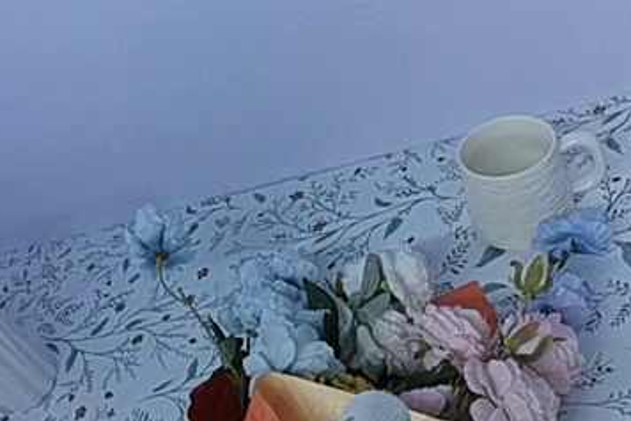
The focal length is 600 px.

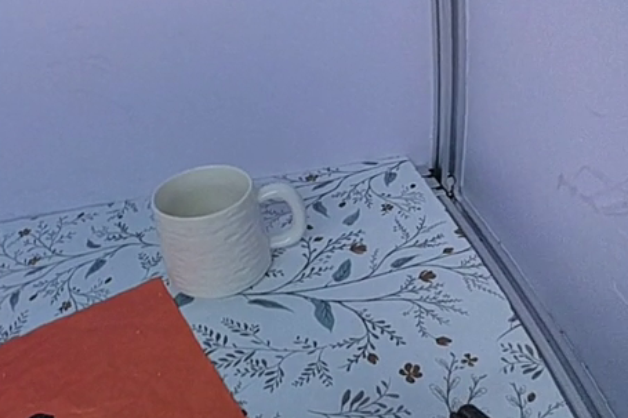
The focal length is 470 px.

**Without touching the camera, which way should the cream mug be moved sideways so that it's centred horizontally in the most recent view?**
right

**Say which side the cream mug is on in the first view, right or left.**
right

